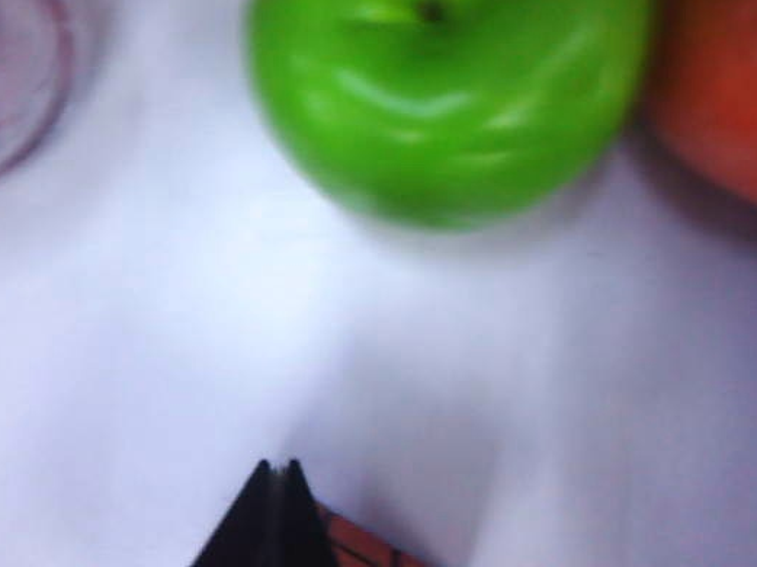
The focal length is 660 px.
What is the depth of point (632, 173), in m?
0.175
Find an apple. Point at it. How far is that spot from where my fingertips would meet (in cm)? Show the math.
Where the fingertips would meet: pixel (277, 473), depth ≈ 9.6 cm
Apple: pixel (448, 45), depth ≈ 11.5 cm
Ahead = object depth - fingertip depth = 11.5 - 9.6 = 1.9 cm
Right of the fingertips ≈ 2.8 cm
Down from the fingertips ≈ -6.7 cm
Distance = √(ahead² + right² + down²) = √(1.9² + 2.8² + (-6.7)²) = 7.5 cm
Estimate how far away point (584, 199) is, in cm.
17.6
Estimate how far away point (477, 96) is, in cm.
11.2
